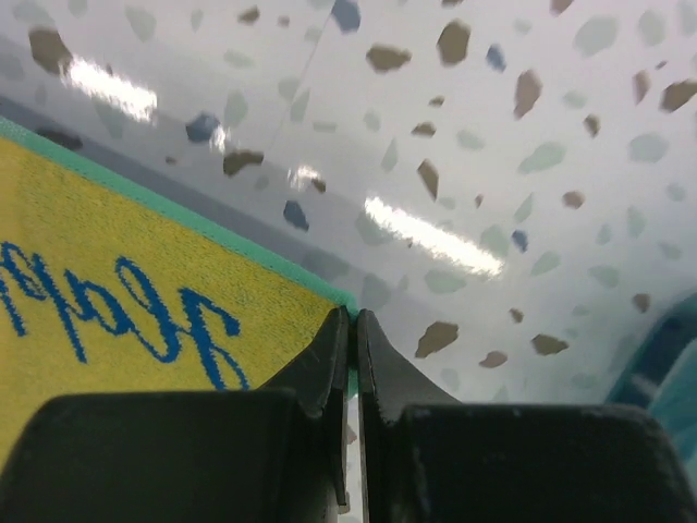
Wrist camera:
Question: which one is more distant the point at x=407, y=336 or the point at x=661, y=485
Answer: point at x=407, y=336

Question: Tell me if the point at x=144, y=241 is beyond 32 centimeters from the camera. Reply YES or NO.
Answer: NO

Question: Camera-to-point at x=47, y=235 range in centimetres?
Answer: 18.1

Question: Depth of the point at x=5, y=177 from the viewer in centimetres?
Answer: 17.4

